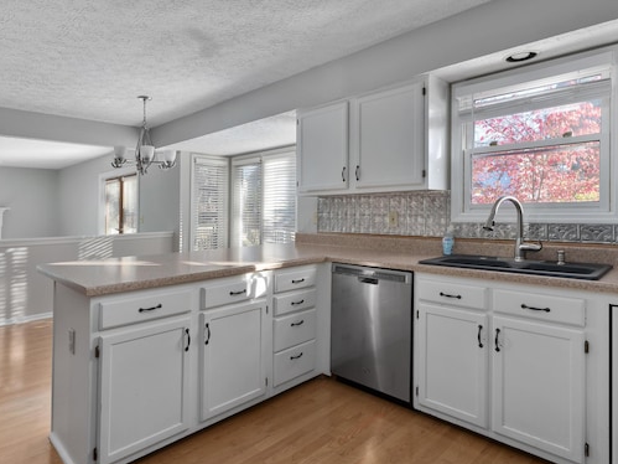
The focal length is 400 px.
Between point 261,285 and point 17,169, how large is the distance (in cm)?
926

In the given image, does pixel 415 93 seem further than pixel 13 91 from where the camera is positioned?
No

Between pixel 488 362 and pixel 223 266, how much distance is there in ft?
4.89

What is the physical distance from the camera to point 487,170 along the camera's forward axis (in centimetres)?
282

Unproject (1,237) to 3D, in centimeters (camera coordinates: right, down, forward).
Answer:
(-688, 13, 843)

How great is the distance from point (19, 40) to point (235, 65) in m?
1.57

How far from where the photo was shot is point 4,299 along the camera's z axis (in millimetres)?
4069

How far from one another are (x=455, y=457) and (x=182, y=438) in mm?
1382

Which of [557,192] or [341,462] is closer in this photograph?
[341,462]

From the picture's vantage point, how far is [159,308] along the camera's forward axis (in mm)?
1857

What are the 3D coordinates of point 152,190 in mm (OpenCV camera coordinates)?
(-2457, -652, 6056)

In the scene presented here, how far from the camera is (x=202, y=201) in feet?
18.6

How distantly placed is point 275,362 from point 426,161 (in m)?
1.65

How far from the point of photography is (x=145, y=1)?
2260 millimetres

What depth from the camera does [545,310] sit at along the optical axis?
6.39ft

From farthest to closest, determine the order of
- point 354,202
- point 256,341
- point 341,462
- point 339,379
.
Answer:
point 354,202
point 339,379
point 256,341
point 341,462

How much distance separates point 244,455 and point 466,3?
9.21 ft

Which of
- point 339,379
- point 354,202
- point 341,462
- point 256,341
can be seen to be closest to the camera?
point 341,462

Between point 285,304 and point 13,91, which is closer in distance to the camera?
point 285,304

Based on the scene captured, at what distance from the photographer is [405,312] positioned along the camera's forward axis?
7.96 ft

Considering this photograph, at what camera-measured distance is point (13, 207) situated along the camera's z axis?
343 inches

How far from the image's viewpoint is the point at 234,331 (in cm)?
226

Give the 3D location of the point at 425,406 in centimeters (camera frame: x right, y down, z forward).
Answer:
(67, 101, 238)
